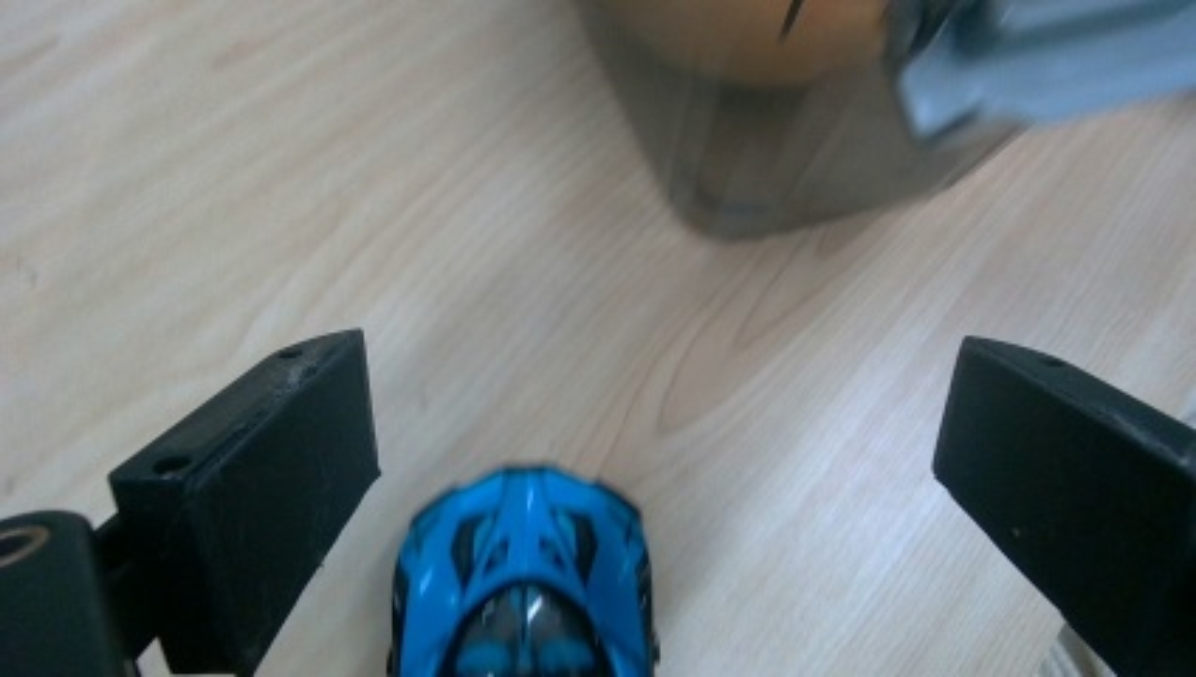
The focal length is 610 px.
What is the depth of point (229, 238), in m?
0.214
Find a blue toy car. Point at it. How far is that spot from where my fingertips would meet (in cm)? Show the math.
Where the fingertips would meet: at (650, 379), depth ≈ 11.4 cm
Blue toy car: at (523, 579), depth ≈ 14.9 cm
Ahead = object depth - fingertip depth = 14.9 - 11.4 = 3.5 cm
Right of the fingertips ≈ -2.8 cm
Down from the fingertips ≈ 5.1 cm
Straight-line distance = sqrt(ahead^2 + right^2 + down^2) = sqrt(3.5^2 + (-2.8)^2 + 5.1^2) = 6.8 cm
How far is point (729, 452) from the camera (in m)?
0.194
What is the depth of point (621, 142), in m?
0.235
